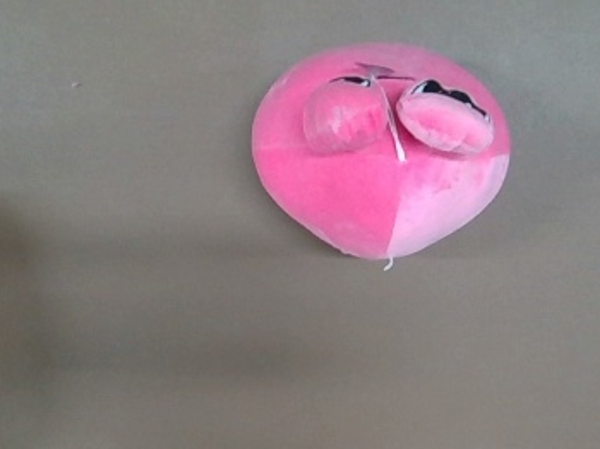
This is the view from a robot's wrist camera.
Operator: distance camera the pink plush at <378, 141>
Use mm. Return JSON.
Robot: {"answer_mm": 402}
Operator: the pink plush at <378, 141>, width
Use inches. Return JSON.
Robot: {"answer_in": 6.1}
